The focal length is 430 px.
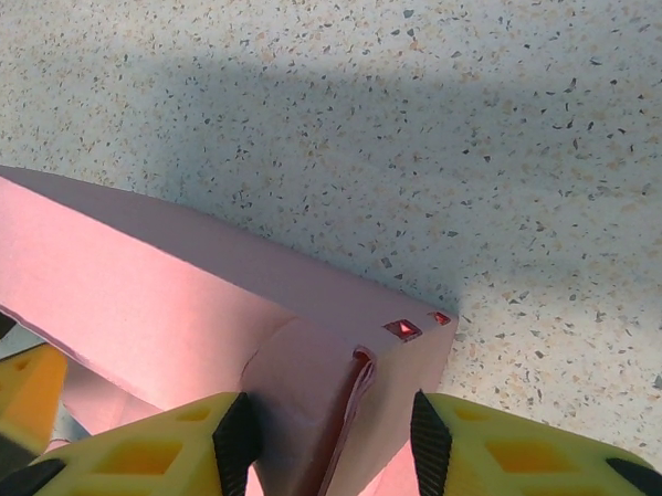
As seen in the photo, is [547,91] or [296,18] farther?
[296,18]

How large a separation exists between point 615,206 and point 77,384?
0.238 meters

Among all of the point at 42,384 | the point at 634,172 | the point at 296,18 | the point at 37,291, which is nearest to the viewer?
the point at 37,291

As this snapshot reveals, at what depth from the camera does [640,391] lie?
5.44 inches

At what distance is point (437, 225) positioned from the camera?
170mm

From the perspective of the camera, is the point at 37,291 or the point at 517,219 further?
the point at 517,219

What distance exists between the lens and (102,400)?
199mm

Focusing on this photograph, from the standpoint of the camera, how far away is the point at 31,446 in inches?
6.34

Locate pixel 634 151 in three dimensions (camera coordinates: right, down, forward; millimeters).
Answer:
(102, -32, 145)

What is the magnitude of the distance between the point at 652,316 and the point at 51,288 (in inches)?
7.17

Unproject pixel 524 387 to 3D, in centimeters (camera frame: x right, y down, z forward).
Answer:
(6.8, 4.9, 15.2)

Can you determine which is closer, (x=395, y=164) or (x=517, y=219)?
(x=517, y=219)

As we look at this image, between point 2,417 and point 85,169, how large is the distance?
0.523 ft

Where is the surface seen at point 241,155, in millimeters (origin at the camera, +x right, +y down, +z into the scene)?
(-44, -46, 212)

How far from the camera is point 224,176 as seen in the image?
0.707ft

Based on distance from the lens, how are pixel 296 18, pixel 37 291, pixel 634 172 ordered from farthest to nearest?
1. pixel 296 18
2. pixel 634 172
3. pixel 37 291

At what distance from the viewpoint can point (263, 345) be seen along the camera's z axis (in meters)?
0.092

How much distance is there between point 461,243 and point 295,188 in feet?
0.255

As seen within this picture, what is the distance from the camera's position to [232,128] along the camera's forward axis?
216mm

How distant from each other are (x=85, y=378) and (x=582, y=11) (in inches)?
10.14

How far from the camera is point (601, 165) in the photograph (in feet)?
0.489

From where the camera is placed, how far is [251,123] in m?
0.212

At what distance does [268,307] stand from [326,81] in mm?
136
